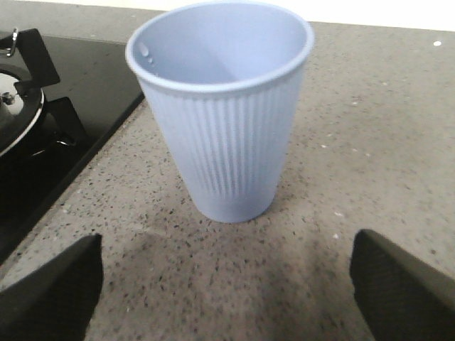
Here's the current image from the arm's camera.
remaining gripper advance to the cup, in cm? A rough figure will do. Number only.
3
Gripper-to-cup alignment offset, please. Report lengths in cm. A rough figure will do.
1 left, 5 up
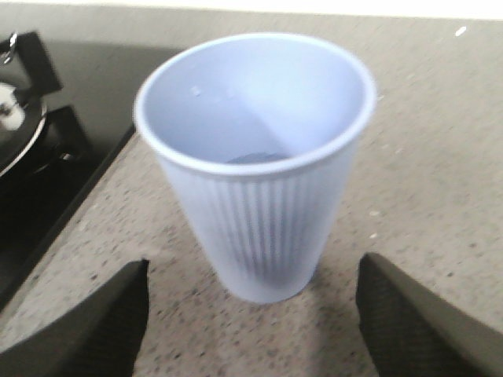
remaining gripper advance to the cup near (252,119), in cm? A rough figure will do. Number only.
7
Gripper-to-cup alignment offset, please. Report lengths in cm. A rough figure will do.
0 left, 4 up
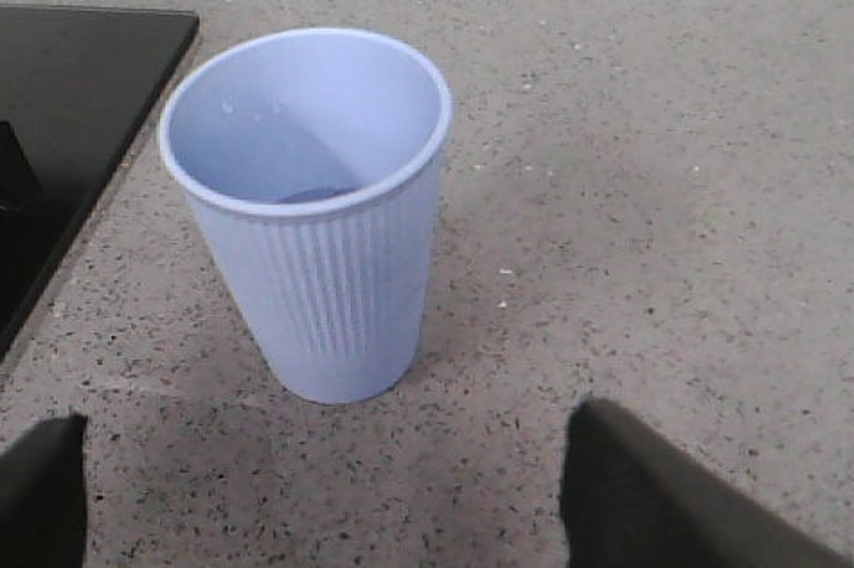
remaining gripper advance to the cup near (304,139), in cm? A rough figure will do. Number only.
18
